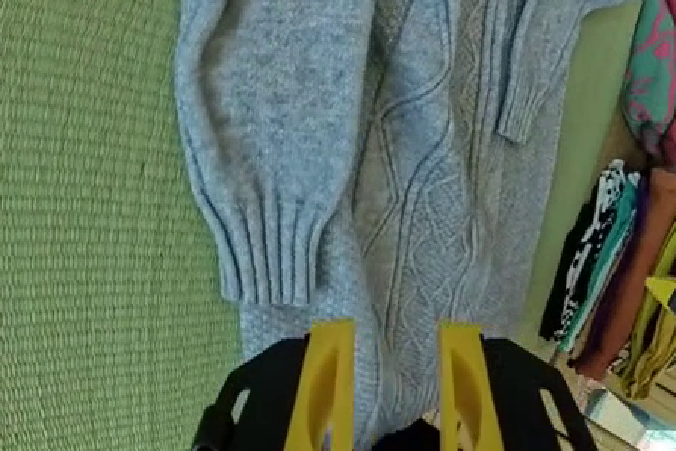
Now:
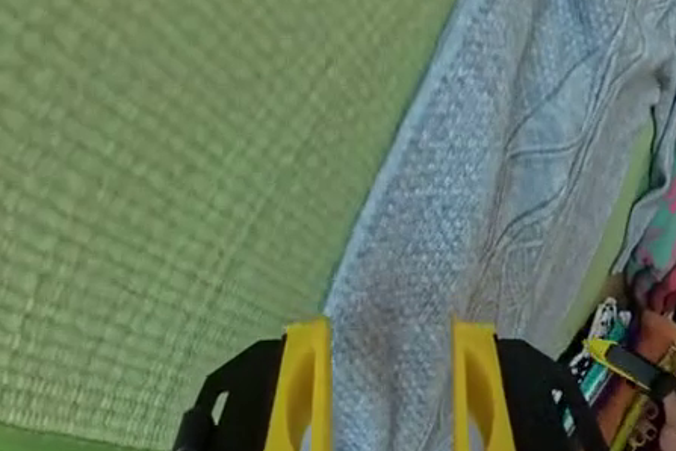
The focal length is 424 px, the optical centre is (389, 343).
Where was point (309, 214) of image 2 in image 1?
[186, 278]
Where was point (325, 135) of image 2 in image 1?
[167, 227]
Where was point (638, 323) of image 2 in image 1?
[647, 184]
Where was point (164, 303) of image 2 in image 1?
[118, 377]
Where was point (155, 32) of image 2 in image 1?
[18, 255]
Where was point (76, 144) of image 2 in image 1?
[20, 333]
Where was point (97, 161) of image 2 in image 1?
[36, 333]
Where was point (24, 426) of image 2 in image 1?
out of view
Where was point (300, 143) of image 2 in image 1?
[151, 244]
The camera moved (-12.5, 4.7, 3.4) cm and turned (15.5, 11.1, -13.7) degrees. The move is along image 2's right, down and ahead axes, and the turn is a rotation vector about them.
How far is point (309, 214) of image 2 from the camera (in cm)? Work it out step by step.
In image 1: (186, 278)
Lens distortion: too large to triangulate
Estimated depth ≈ 18.4 cm
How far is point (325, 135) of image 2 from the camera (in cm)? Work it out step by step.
In image 1: (167, 227)
Lens distortion: too large to triangulate
Estimated depth ≈ 16.7 cm
